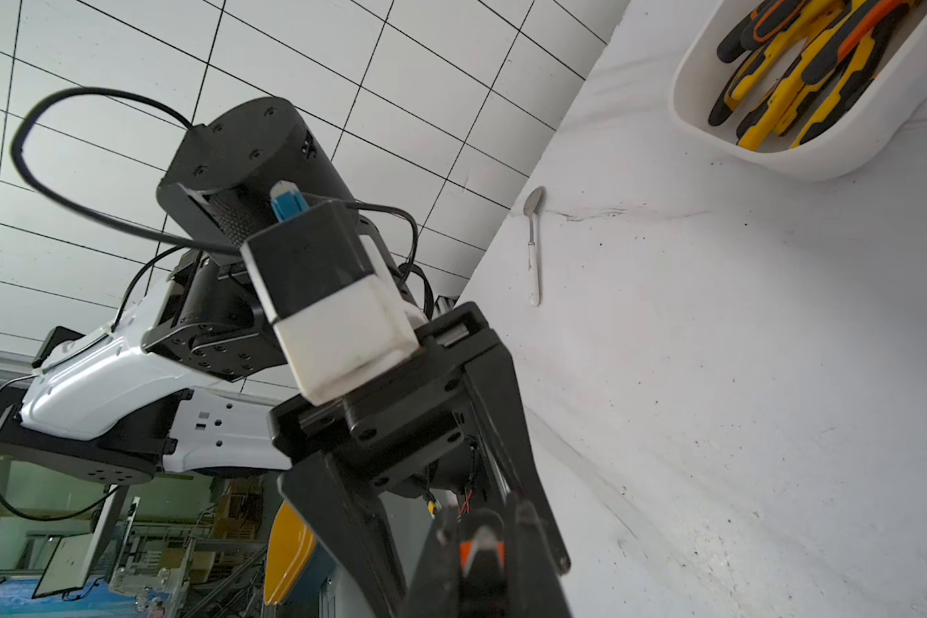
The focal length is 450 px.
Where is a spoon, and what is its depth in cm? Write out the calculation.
Location: (539, 190)
Endpoints: (530, 298), (535, 188)
Size in pixels = sqrt((535 - 530)**2 + (298 - 188)**2) = 110 px
Real size ~ 15.7 cm
Depth = focal length * real size / size in pixels = 450 * 15.7 / 110 = 64.2 cm
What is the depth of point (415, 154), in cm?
67.9
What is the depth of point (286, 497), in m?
0.16
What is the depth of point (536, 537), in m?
0.08
